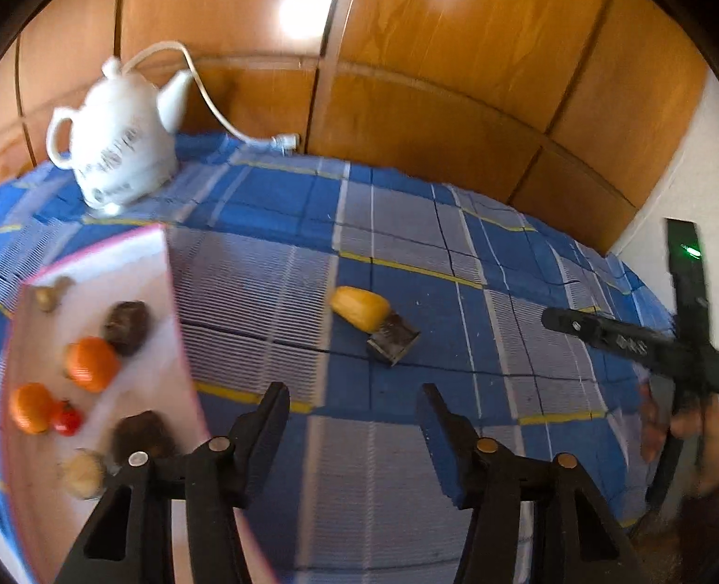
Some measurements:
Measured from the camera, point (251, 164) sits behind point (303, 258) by 94 mm.
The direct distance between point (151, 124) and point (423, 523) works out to 458 mm.
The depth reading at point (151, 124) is 224 mm.
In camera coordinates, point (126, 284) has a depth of 195 mm.
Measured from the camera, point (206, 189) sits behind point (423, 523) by 165 mm.
